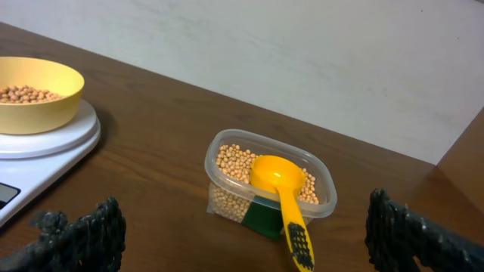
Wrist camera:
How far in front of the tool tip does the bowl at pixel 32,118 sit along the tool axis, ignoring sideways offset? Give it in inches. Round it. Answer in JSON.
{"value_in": 6}
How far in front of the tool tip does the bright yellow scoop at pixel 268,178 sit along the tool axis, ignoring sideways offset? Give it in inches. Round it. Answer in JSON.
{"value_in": 6}
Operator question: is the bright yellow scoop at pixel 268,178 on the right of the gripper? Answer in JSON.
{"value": true}
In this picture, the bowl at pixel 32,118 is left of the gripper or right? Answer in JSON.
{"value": "left"}
